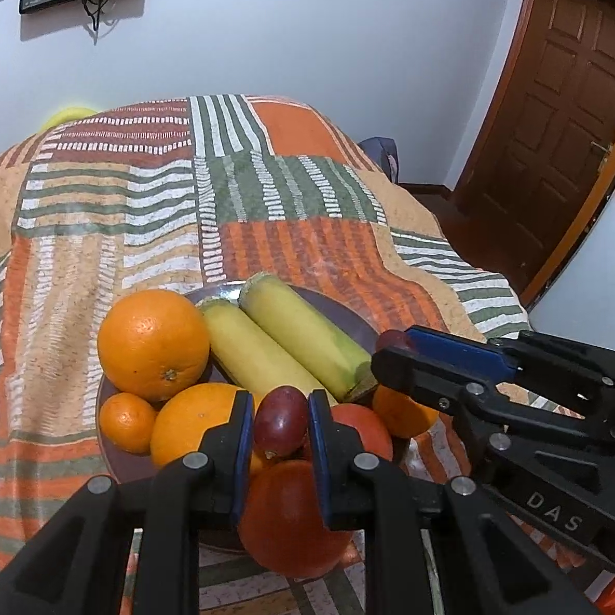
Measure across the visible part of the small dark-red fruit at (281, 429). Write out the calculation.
True size ≈ 2.7 cm
Endpoints: (281, 386), (281, 459)
Apparent size = 459 - 386 = 73 px
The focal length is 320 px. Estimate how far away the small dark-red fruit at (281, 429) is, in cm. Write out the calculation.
Distance = focal length * true size / apparent size = 320 * 2.7 / 73 = 11.8 cm
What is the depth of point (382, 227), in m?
0.349
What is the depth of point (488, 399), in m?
0.087
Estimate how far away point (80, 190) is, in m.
0.256
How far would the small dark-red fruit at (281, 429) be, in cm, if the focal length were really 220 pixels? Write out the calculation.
Distance = focal length * true size / apparent size = 220 * 2.7 / 73 = 8.1 cm
